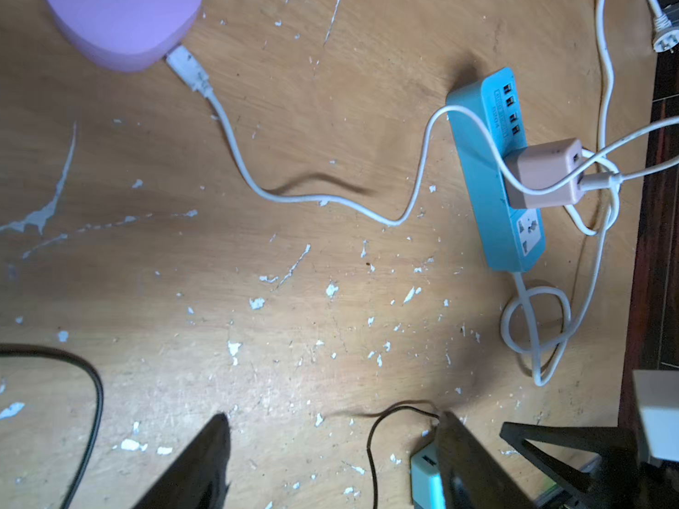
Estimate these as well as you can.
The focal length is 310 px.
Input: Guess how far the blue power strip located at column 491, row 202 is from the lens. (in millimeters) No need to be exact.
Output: About 265 mm
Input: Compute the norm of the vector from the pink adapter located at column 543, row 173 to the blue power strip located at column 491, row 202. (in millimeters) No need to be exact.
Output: About 45 mm
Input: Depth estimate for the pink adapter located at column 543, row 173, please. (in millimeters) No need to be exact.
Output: About 226 mm
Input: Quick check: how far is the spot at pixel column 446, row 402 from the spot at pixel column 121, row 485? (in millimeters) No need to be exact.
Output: About 240 mm
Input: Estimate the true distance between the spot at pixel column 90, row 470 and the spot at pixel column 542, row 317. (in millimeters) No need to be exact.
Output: About 427 mm
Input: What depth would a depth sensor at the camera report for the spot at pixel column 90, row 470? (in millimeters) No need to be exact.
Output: About 131 mm
